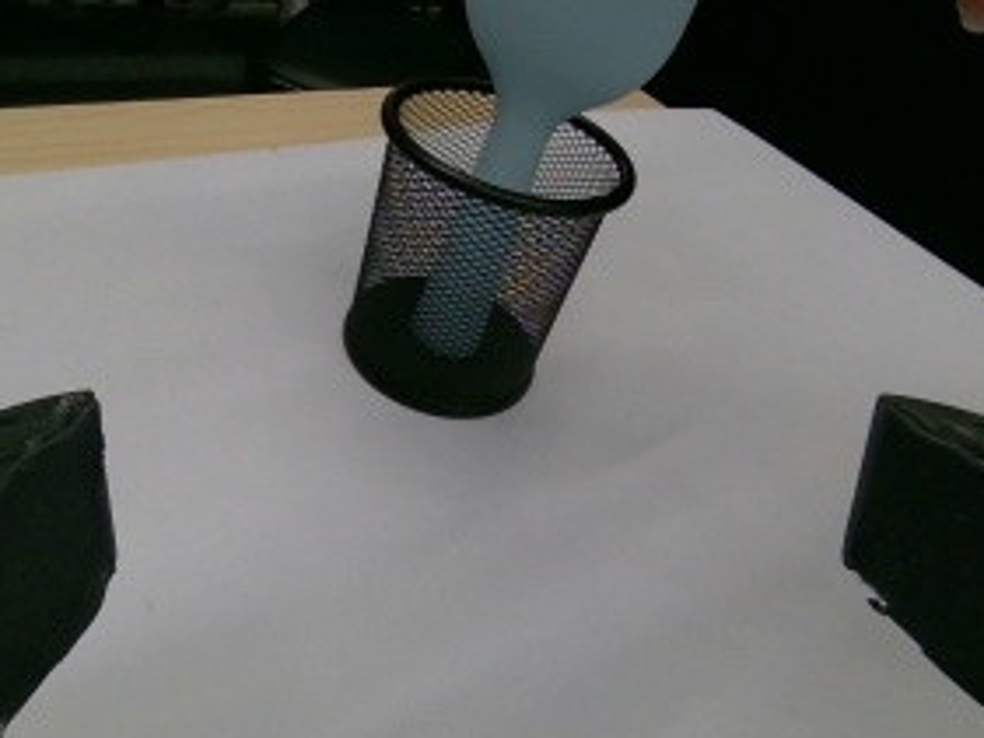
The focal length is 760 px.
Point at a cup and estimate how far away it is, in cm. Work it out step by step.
Pixel: (474, 250)
Endpoints: (373, 219), (569, 287)
Span in the image = √((569 - 373)² + (287 - 219)²) = 207 px
Actual span ≈ 7.3 cm
Depth = focal length · actual span / span in the image = 760 · 7.3 / 207 = 26.8 cm
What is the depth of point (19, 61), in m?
1.64
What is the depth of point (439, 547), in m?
0.26
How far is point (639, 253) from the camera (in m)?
0.43
